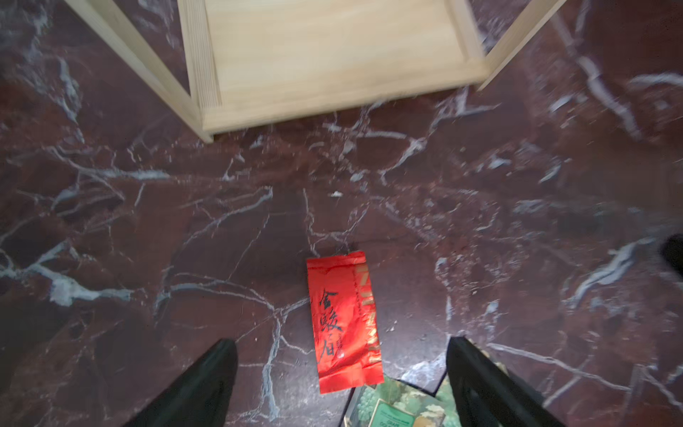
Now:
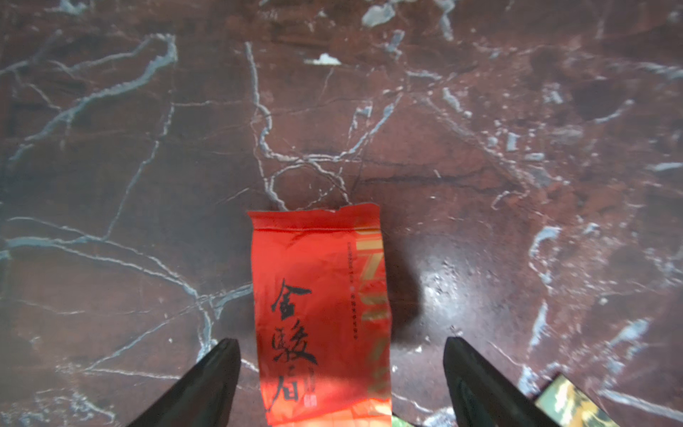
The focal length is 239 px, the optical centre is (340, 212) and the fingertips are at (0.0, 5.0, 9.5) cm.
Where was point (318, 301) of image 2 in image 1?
[341, 297]
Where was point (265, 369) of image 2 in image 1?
[317, 336]
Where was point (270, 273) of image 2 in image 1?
[317, 286]
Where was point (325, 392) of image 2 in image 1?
[347, 348]
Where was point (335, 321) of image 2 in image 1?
[350, 306]
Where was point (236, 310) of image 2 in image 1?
[294, 315]
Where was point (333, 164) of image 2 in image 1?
[342, 236]
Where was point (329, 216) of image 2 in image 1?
[343, 258]
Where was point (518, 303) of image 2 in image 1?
[436, 297]
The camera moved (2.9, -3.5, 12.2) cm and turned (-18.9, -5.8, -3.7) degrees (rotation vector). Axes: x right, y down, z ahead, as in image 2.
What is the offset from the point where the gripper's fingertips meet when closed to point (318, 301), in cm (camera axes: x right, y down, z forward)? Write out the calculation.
Match in image 1: (341, 297)
Lens distortion: small, but non-square pixels can throw off triangulation
Estimated depth ≈ 9.7 cm
Right of the camera ≈ -0.9 cm
Down from the camera ≈ 3.4 cm
From the fingertips = (right, down, depth) - fingertips = (-0.9, 3.4, 9.7) - (0.0, 5.0, 9.5) = (-0.9, -1.6, 0.2) cm
Is that point where the fingertips would close? maybe
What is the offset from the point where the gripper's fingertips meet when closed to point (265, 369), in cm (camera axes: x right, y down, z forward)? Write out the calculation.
Match in image 1: (317, 336)
Lens distortion: small
Corrected for the turn = (317, 336) rotated by (18.9, 5.8, 3.7) degrees = (338, 247)
Shift in y = 247 - 369 = -122 px
Pixels from centre = 247 - 212 = 35 px
Depth = (focal length * move down - pixels from centre * move ahead) / shift = (239 * (-3.5) - 35 * 12.2) / (-122) = (-836.5 - 427) / (-122) = -1263.5 / (-122) = 10.4 cm
Right of the camera ≈ -3.3 cm
Down from the camera ≈ 6.4 cm
From the fingertips = (right, down, depth) - fingertips = (-3.3, 6.4, 10.4) - (0.0, 5.0, 9.5) = (-3.3, 1.4, 0.9) cm
Is that point where the fingertips would close? maybe
